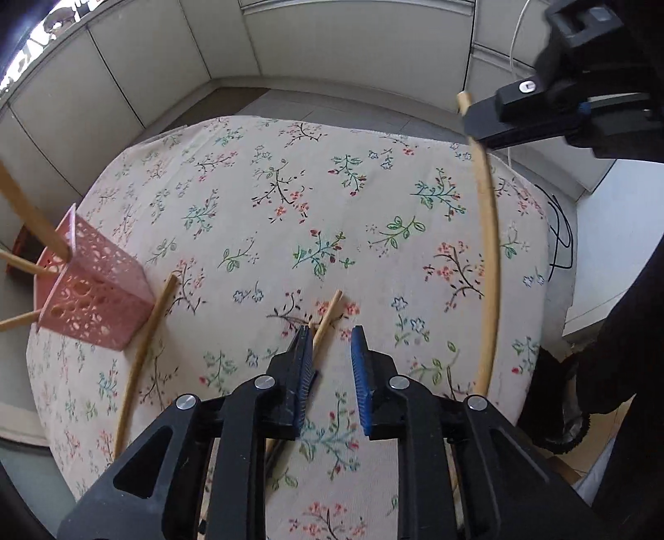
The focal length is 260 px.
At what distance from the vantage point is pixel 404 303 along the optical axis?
0.539ft

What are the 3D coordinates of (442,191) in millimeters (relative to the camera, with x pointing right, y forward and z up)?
(94, 199, 69)

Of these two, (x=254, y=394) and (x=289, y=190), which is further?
(x=289, y=190)

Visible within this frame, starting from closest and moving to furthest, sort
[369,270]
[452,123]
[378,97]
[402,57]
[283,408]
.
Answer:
[283,408], [369,270], [402,57], [452,123], [378,97]

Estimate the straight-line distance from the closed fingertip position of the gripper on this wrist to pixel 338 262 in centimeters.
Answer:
6.7

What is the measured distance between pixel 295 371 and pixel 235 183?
212 millimetres

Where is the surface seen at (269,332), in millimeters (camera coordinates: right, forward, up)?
(-42, 167, -41)

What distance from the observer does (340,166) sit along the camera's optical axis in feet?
0.732

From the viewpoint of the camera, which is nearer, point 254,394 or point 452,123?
point 254,394

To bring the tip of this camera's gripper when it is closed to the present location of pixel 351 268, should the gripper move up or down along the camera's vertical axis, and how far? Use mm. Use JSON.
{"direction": "up", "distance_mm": 38}

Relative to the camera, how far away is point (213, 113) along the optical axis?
829 mm

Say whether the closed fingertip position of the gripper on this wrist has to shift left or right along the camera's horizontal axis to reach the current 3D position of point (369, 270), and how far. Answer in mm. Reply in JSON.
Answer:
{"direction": "right", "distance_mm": 26}

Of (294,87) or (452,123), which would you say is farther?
(294,87)

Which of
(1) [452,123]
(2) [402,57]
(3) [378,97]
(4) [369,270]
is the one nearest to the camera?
(4) [369,270]

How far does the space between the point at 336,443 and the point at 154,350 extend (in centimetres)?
16.1

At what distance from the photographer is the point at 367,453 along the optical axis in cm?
12.7

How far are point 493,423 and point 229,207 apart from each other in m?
0.241

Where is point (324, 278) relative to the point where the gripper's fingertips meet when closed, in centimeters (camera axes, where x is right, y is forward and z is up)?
(-0.5, 4.9, 3.0)

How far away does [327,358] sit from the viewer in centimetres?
15.6

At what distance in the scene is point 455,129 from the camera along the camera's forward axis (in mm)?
596

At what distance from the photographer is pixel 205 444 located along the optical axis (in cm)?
5.4

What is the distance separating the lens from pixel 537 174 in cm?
51.4

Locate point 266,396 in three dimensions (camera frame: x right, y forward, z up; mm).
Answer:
(-20, 68, -37)

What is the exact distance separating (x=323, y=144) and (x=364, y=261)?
140 mm

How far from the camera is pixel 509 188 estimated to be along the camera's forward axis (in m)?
0.193

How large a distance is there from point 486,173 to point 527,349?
13.0 centimetres

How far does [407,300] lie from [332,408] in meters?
0.085
